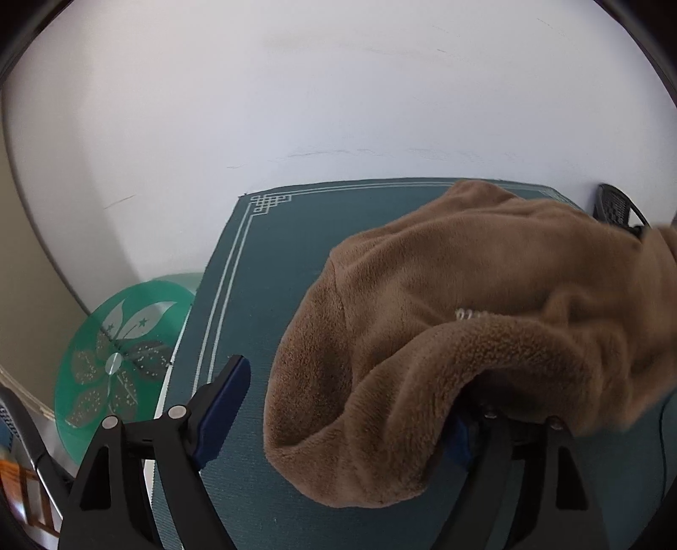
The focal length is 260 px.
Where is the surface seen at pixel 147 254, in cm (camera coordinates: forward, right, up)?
(51.5, -46.2, 7.8)

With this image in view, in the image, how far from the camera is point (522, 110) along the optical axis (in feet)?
1.277

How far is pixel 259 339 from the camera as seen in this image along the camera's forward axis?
0.623 ft

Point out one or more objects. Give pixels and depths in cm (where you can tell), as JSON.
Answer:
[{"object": "mat", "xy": [262, 270], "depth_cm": 25.6}, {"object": "fleece", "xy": [444, 296]}]

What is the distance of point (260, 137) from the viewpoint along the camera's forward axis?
41.3 centimetres

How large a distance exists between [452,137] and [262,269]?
0.483 metres

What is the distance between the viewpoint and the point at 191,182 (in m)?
0.440

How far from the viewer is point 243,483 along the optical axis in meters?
0.112

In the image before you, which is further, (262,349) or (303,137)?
(303,137)

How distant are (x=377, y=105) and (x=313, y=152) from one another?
154 mm

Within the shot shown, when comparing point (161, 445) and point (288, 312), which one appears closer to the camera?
point (161, 445)

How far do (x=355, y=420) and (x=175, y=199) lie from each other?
558 millimetres

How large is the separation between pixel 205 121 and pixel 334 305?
460mm

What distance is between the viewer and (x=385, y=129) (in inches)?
17.03

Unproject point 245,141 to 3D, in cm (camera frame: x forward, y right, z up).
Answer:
(41.2, -16.8, 27.1)

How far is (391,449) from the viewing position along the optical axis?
68 millimetres

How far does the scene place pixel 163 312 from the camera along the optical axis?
0.439 m
